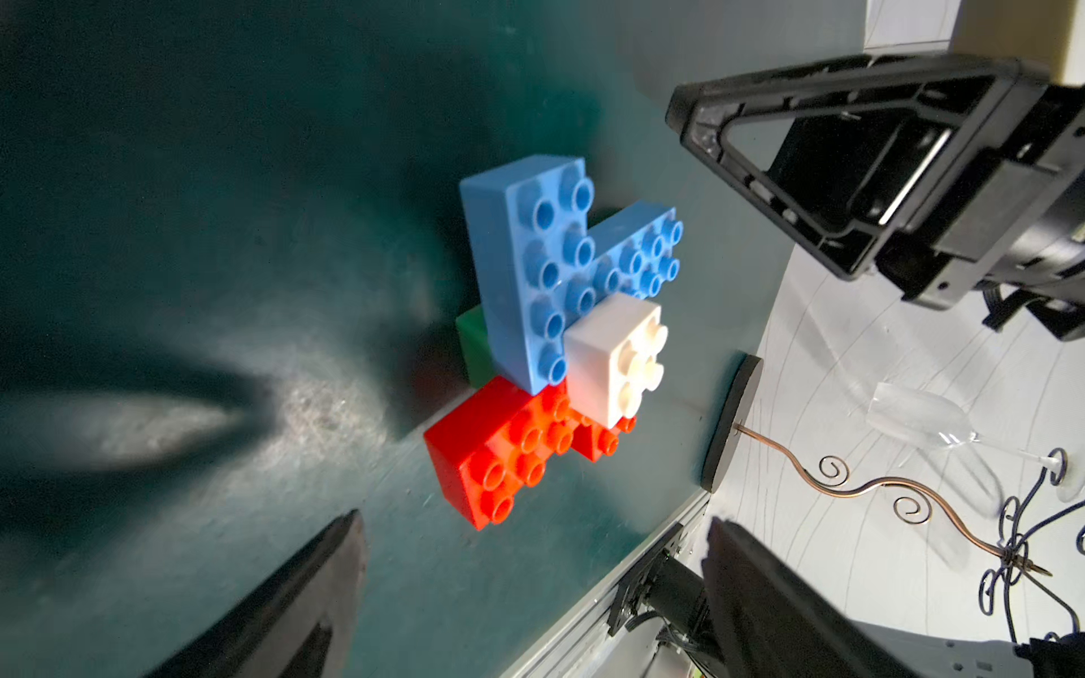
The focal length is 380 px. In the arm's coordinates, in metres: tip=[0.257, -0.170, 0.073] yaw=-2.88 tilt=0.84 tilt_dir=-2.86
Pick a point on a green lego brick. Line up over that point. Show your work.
Green lego brick: pixel (469, 323)
Going straight down, the gripper lands at: (469, 484)
Gap right in the picture ≈ 0.028 m
Gap up in the picture ≈ 0.030 m
Picture right, in the arm's axes = (cos(yaw), sin(yaw)) = (cos(-2.88), sin(-2.88)) = (-0.966, -0.259)
Picture up, in the arm's axes = (-sin(yaw), cos(yaw)) = (0.259, -0.966)
Move = gap right × picture right + gap up × picture up = 0.028 × (-0.966, -0.259) + 0.030 × (0.259, -0.966) = (-0.019, -0.036) m
New position = tip + move = (0.257, -0.170) + (-0.019, -0.036) = (0.238, -0.206) m
Distance to move = √((-0.019)² + (-0.036)²) = 0.041 m
Lined up already (within 0.02 m)? 0.041 ≥ 0.02, so no
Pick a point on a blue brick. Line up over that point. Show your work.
Blue brick: pixel (548, 269)
Going straight down, the gripper lands at: (469, 484)
Gap right in the picture ≈ 0.034 m
Gap up in the picture ≈ 0.053 m
Picture right, in the arm's axes = (cos(yaw), sin(yaw)) = (cos(-2.88), sin(-2.88)) = (-0.966, -0.259)
Picture up, in the arm's axes = (-sin(yaw), cos(yaw)) = (0.259, -0.966)
Move = gap right × picture right + gap up × picture up = 0.034 × (-0.966, -0.259) + 0.053 × (0.259, -0.966) = (-0.019, -0.060) m
New position = tip + move = (0.257, -0.170) + (-0.019, -0.060) = (0.238, -0.230) m
Distance to move = √((-0.019)² + (-0.060)²) = 0.063 m
Lined up already (within 0.02 m)? 0.063 ≥ 0.02, so no
